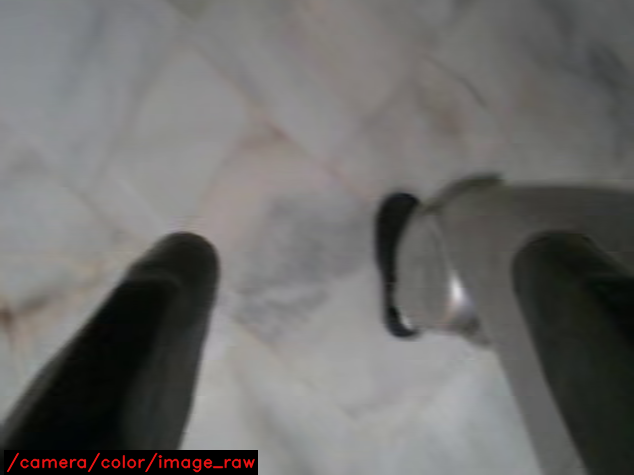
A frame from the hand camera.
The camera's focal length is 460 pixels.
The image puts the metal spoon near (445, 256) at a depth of 26.6 cm.
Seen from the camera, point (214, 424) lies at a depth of 64.1 cm.
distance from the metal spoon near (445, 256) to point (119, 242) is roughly 50.2 cm
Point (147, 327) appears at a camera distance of 6.7 cm.
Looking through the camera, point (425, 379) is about 60.5 cm away.
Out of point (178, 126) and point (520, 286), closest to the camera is point (520, 286).
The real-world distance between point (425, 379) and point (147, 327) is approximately 59.1 cm.
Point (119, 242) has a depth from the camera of 63.1 cm.
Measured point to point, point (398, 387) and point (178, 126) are 45.6 cm apart.
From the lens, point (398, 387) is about 61.0 cm away.
